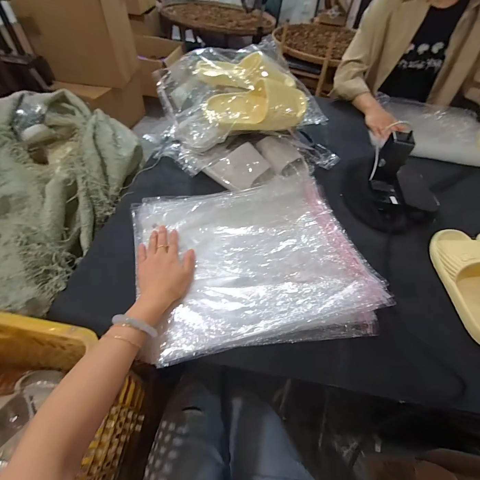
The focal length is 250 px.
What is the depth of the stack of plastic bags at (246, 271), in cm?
47.2
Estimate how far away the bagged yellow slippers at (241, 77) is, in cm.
63.2
